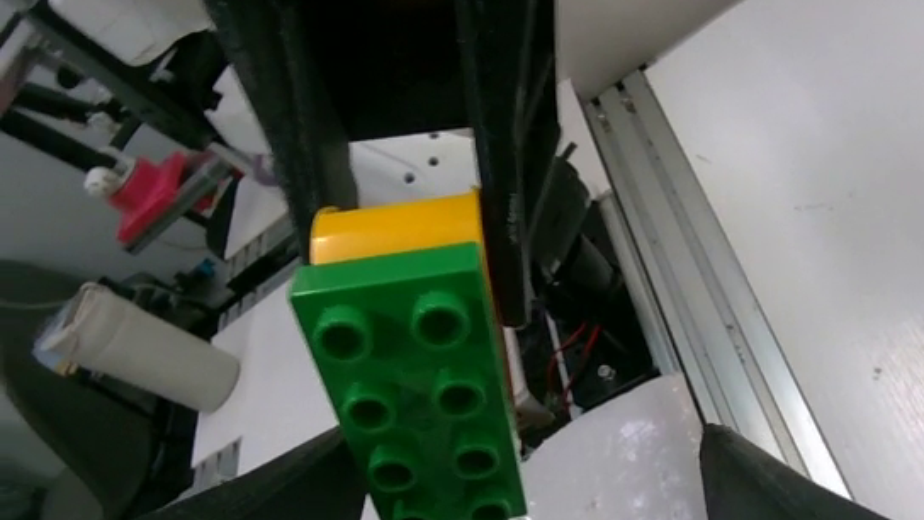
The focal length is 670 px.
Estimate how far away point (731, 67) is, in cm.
59.5
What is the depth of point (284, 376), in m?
0.782
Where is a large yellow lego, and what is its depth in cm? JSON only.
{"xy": [447, 221], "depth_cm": 12.6}
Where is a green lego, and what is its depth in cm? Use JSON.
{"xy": [401, 333], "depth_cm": 11.2}
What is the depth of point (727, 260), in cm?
50.8
